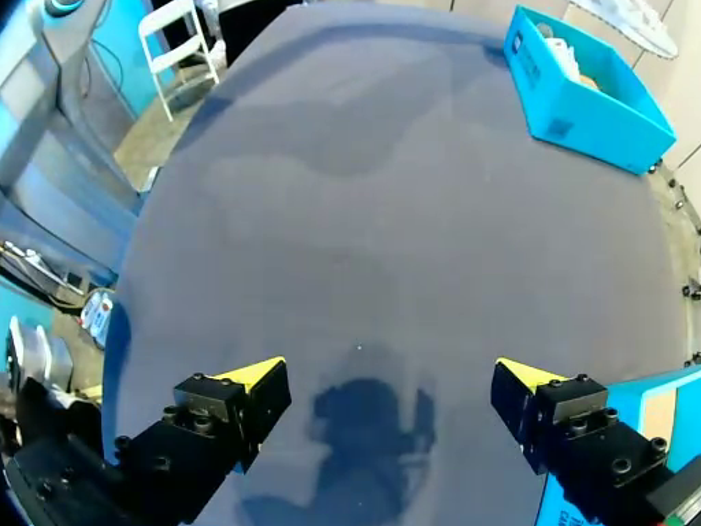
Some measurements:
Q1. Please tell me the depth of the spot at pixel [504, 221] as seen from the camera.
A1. 33.9 cm

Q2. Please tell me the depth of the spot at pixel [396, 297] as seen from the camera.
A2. 31.7 cm

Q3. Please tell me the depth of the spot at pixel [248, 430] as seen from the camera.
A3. 7.4 cm

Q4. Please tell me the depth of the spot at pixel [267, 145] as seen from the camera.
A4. 41.2 cm

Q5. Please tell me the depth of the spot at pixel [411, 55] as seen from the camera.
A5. 48.7 cm

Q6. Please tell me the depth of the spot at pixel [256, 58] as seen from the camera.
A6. 52.7 cm

